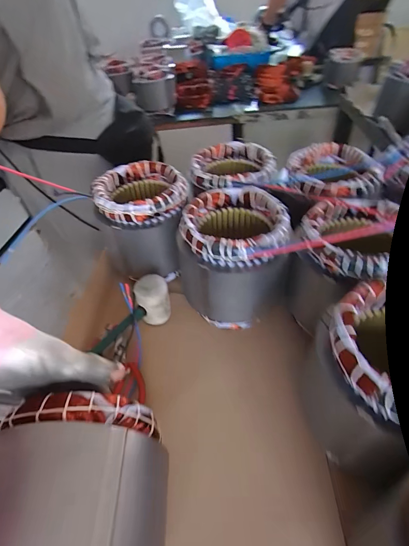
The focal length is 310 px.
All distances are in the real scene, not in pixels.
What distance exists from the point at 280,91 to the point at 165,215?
1143 millimetres

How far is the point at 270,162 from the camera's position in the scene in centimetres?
50.3

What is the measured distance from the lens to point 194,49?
1561 mm

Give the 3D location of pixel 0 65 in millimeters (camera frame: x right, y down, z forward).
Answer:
(-340, -346, 520)

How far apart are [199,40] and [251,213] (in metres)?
1.640

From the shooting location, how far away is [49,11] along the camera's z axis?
533 millimetres

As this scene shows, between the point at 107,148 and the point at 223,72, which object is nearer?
the point at 107,148

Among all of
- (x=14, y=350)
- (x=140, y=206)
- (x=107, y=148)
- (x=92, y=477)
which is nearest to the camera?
(x=92, y=477)

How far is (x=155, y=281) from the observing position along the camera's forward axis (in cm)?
44.0

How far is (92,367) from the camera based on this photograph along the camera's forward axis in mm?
265

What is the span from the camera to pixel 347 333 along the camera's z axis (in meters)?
0.270

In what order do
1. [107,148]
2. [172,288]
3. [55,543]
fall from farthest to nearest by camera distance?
[107,148]
[172,288]
[55,543]

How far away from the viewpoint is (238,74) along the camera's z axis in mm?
1436

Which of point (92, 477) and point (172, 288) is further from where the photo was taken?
point (172, 288)

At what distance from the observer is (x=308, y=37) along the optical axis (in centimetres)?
185.2

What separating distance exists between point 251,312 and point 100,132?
50.5 centimetres

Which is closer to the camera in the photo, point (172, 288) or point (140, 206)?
point (140, 206)

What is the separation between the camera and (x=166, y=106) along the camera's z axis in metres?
1.314

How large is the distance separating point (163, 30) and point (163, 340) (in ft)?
7.715

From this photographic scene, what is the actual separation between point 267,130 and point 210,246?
3.478ft

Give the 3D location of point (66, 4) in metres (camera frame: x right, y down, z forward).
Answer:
(-0.238, -0.464, 0.537)

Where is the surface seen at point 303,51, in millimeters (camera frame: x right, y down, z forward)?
(619, -1382, 1942)

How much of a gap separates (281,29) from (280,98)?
105.9cm
